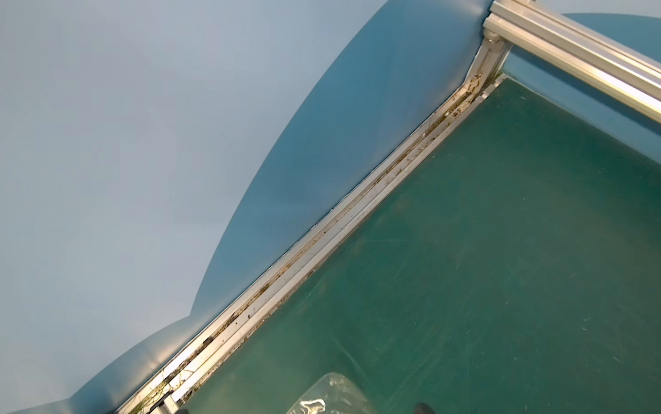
(1) Please report the distance between the lens and the point at (12, 58).
Solution: 10.9 cm.
(2) Distance to the point at (132, 337) exceeds distance to the point at (310, 43) by how much?
Solution: I'd say 4.4 cm.
(3) farther from camera: the point at (447, 124) or the point at (359, 351)?
Solution: The point at (447, 124), it's more distant.
(4) If I drew a straight line from the point at (359, 351) to the point at (310, 43), how long would it be?
Solution: roughly 28.1 cm
(5) Camera distance of the point at (622, 25)?
Solution: That's 39.8 cm.
(6) Checking: how far is the point at (450, 111) from my camera right now?
Solution: Around 48.4 cm.
(7) Compute the norm of the vector from the point at (622, 25) to the point at (132, 337).
Solution: 61.9 cm
